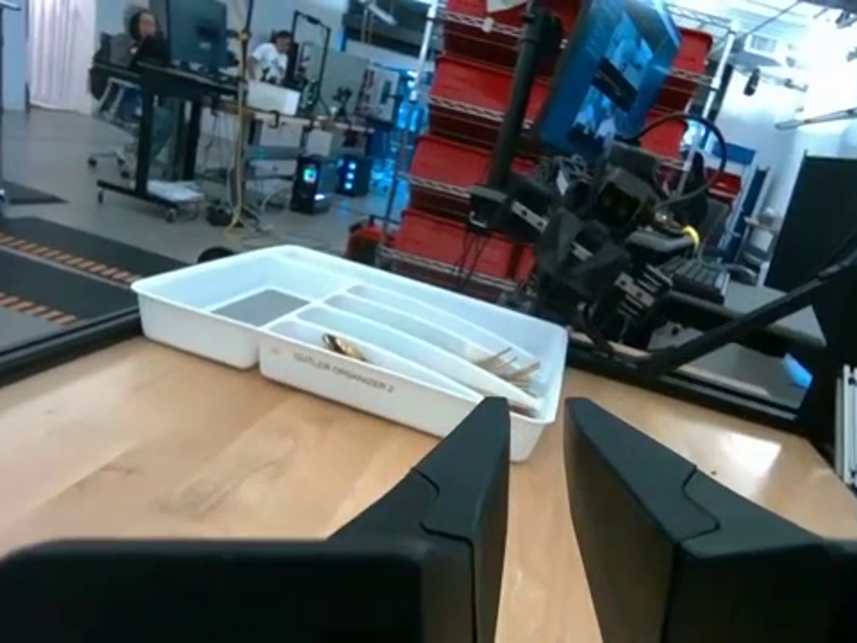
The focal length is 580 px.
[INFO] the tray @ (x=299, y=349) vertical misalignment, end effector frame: down 0.127 m
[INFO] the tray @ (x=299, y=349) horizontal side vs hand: left
